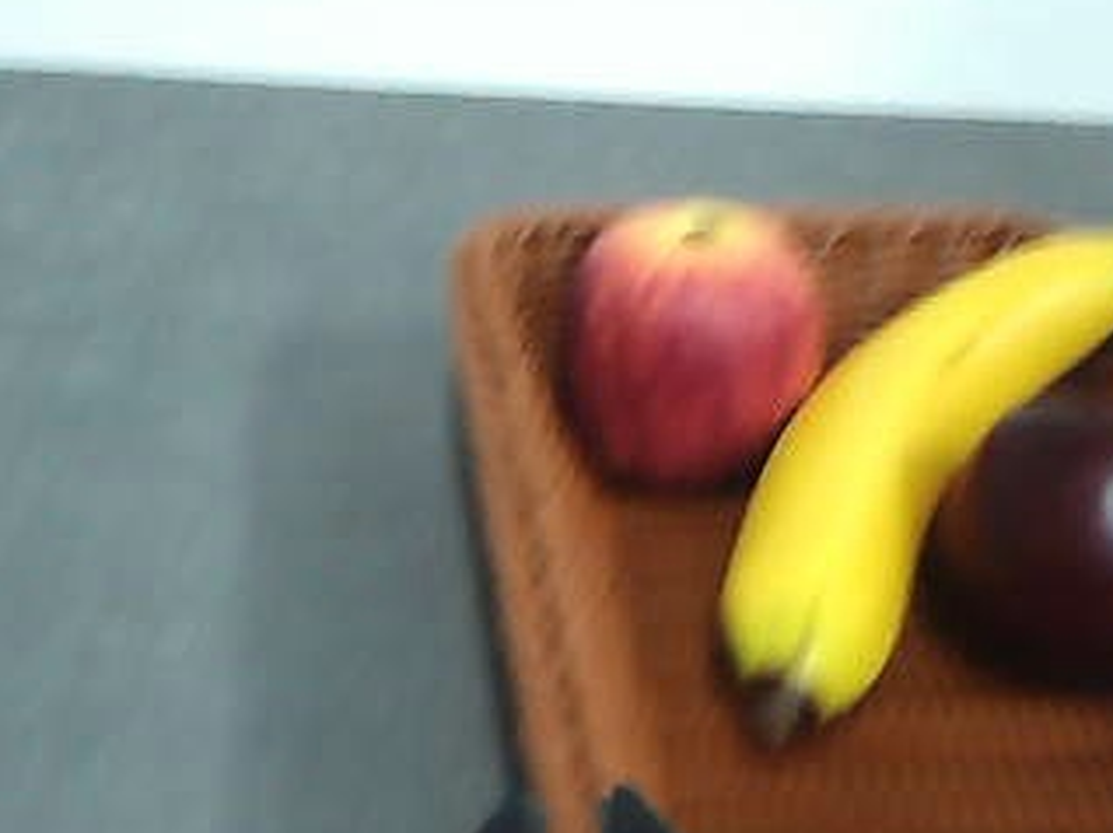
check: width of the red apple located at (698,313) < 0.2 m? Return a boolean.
true

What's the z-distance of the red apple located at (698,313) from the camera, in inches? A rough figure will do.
The depth is 16 in.

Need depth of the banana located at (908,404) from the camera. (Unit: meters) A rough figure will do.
The camera is 0.40 m from the banana located at (908,404).

